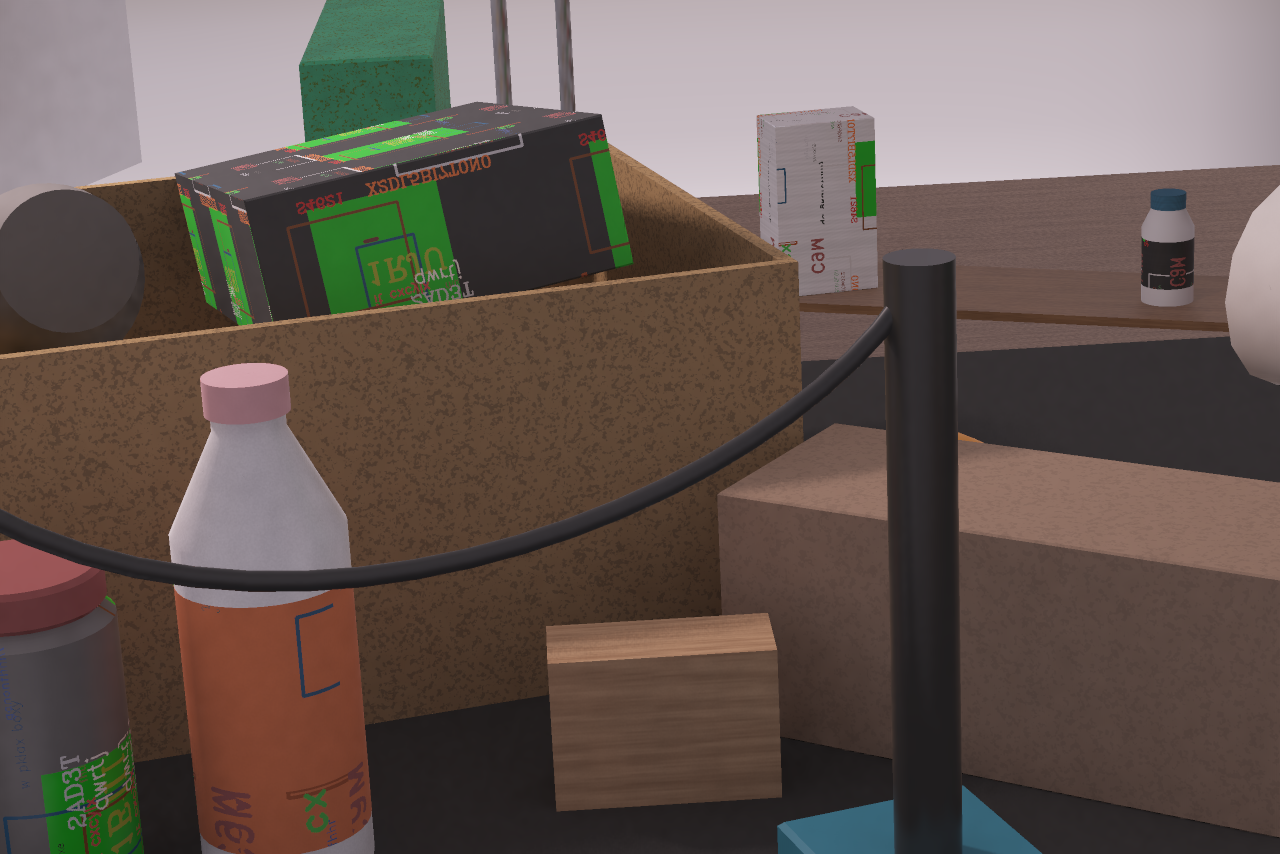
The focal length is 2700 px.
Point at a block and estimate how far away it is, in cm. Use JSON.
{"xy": [664, 711], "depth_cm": 99.6}
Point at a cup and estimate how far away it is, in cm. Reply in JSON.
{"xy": [65, 269], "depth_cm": 115.0}
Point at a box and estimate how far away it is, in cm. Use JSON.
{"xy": [407, 214], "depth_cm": 109.2}
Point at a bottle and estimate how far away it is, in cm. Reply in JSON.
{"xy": [269, 645], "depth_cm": 92.4}
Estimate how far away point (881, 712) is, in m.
1.03
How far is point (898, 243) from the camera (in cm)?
525.2
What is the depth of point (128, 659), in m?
1.05
